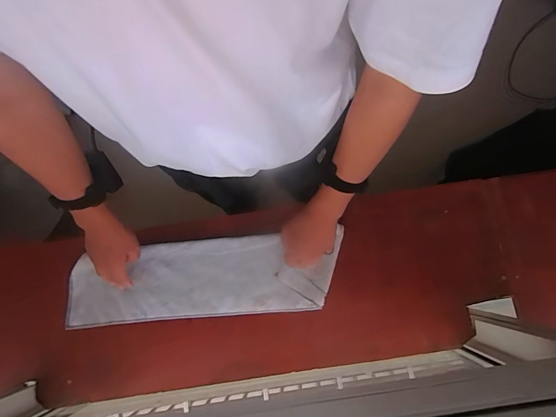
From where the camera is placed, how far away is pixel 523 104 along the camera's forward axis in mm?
1041

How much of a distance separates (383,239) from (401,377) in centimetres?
26.3

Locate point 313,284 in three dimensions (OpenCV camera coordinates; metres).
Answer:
(0.070, 0.145, 0.619)

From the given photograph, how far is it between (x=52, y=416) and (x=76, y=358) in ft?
0.373

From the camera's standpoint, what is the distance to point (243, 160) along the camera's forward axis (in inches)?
13.83

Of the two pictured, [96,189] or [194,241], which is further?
[194,241]

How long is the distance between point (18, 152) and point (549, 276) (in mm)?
872

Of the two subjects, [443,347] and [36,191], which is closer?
[443,347]

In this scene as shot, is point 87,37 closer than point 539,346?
Yes

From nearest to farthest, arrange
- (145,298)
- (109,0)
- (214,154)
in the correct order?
(109,0) < (214,154) < (145,298)

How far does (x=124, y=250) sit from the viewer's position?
0.583 m

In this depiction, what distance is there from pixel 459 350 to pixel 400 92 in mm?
521

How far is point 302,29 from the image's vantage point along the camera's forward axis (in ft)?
0.755

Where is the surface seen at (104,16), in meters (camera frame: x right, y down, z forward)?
(-0.097, -0.108, 0.188)

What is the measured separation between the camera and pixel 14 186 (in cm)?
149.4

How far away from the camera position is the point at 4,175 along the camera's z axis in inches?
58.57

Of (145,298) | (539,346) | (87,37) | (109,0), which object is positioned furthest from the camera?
(145,298)

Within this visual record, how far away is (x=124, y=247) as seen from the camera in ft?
1.911

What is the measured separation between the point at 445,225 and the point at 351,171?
12.84 inches

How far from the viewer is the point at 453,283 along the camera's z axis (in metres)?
0.608

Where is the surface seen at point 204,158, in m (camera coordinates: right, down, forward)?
(-0.078, -0.053, 0.353)

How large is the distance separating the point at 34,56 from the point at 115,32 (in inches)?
2.66

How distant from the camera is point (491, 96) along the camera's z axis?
3.723ft
